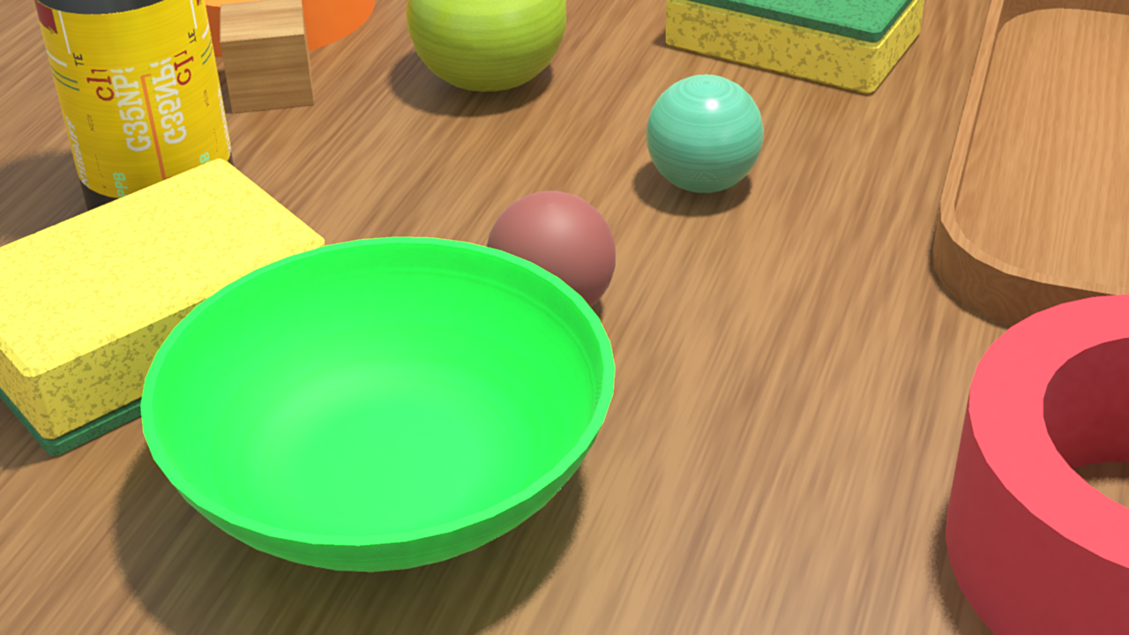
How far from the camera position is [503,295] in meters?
0.486

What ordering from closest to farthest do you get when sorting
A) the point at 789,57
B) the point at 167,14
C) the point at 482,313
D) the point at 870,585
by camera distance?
the point at 870,585 → the point at 482,313 → the point at 167,14 → the point at 789,57

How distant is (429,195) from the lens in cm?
58.2

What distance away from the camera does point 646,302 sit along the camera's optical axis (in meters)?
0.529

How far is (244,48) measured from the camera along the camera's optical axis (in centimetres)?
61.5

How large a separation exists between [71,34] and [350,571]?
21.2cm

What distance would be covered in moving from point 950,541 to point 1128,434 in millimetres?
68

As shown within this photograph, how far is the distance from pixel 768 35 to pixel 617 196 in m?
0.112

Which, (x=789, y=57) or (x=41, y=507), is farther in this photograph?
(x=789, y=57)

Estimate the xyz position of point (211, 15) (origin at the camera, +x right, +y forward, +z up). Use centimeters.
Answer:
(-14.9, 65.8, 12.7)

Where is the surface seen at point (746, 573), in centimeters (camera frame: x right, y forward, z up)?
(5.0, 43.2, -7.1)

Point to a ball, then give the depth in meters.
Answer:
[559,240], 0.493 meters

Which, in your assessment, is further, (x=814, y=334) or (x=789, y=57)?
(x=789, y=57)

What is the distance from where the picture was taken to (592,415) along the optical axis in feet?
1.439

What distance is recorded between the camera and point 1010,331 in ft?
1.431

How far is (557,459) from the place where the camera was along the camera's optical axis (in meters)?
0.445

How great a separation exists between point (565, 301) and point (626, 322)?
0.183ft

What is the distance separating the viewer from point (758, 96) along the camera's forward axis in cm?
63.4
